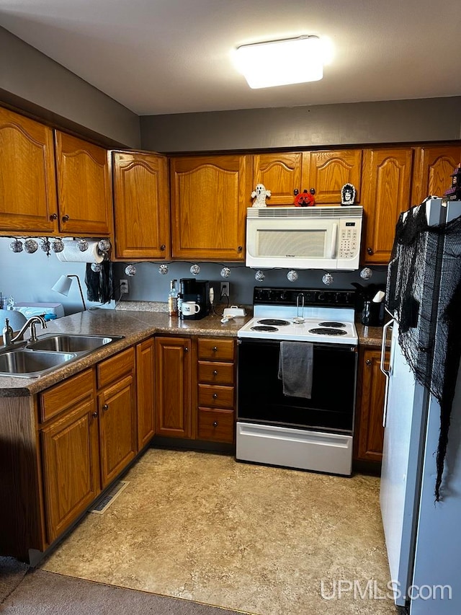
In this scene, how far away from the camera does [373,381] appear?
2541 mm

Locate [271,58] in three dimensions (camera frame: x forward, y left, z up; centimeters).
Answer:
(196, -20, 120)

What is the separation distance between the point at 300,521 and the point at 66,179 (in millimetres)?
2377

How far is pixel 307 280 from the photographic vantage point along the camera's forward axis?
124 inches

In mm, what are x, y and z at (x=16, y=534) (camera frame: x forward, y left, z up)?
(1822, 958, -1017)

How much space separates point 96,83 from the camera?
2.43m

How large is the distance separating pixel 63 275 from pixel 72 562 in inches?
88.1

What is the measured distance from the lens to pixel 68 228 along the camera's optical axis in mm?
2471

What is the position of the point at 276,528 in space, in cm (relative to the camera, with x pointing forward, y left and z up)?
(215, -25, -117)

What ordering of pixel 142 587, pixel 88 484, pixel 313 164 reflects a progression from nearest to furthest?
pixel 142 587 < pixel 88 484 < pixel 313 164

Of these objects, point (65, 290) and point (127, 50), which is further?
point (65, 290)

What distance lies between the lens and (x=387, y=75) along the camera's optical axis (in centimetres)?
227

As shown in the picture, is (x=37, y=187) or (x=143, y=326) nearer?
(x=37, y=187)

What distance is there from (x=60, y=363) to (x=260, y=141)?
1976 millimetres

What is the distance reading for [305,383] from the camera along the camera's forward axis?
256 cm

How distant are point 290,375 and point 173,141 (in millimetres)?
1879

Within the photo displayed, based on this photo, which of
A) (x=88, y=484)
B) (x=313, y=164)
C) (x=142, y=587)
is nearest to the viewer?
(x=142, y=587)

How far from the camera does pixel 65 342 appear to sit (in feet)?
8.28

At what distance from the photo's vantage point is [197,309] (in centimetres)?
305

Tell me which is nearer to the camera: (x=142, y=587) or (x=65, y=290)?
(x=142, y=587)

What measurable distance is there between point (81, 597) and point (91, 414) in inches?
30.9

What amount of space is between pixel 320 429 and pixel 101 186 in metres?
2.21

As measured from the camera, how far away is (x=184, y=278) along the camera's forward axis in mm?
3227
